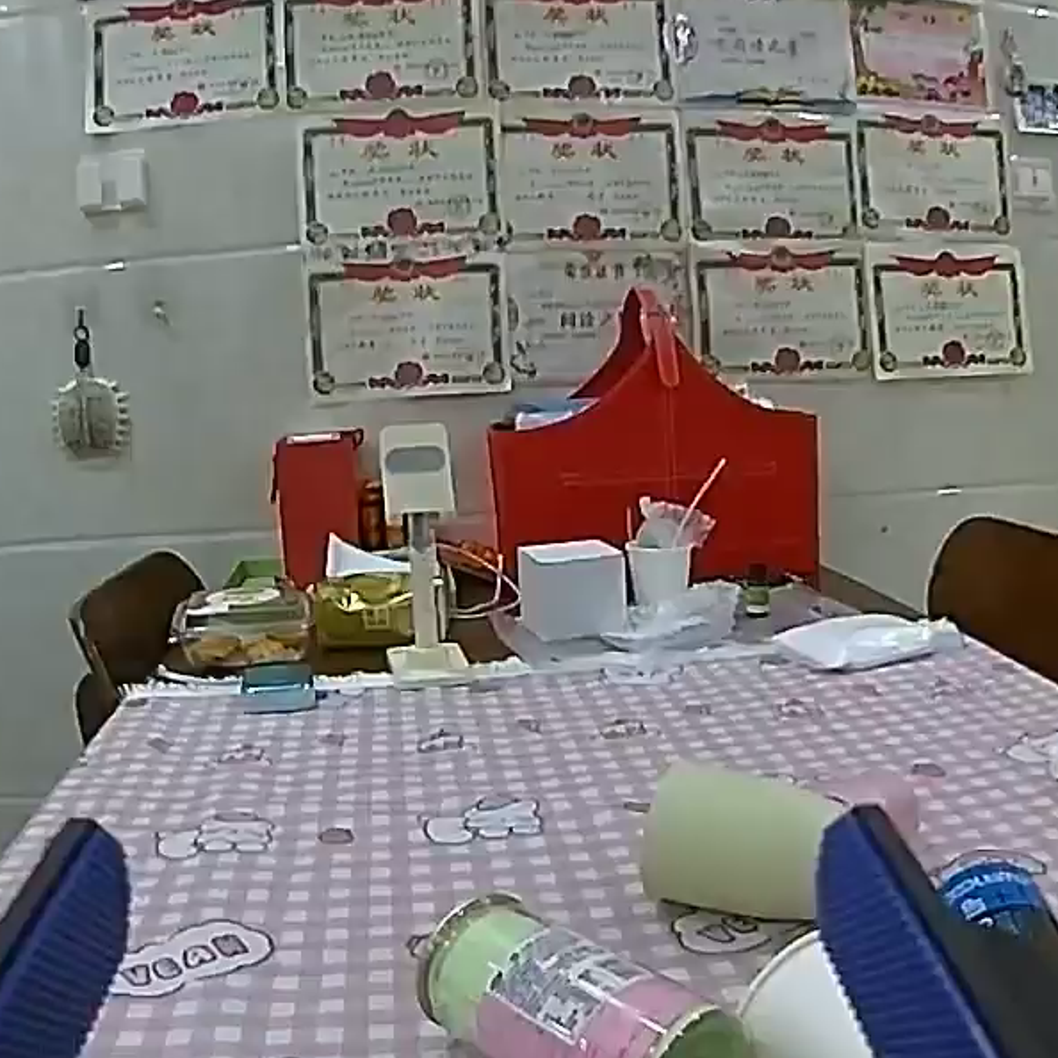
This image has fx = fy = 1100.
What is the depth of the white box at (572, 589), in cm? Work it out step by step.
Real span ≈ 11.1 cm
Edge pixels: (519, 594), (625, 585)
Span in the image = √((625 - 519)² + (594 - 585)²) = 106 px
Distance from the camera = focal length × real span / span in the image = 1100 × 11.1 / 106 = 115.2 cm
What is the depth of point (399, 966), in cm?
52.8
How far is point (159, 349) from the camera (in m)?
1.469
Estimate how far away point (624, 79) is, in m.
1.449
